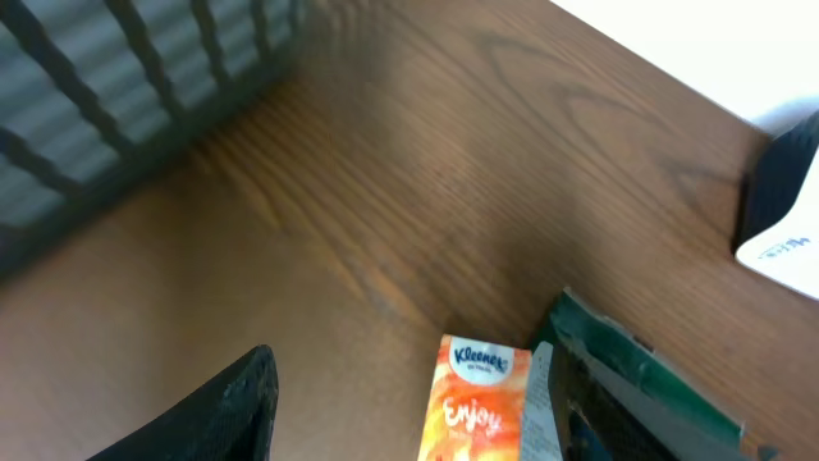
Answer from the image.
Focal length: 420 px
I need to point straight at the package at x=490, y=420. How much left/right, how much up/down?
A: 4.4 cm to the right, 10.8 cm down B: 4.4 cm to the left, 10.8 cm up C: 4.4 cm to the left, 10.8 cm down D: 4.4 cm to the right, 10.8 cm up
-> A
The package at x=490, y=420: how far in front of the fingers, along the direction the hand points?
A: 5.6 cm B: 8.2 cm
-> B
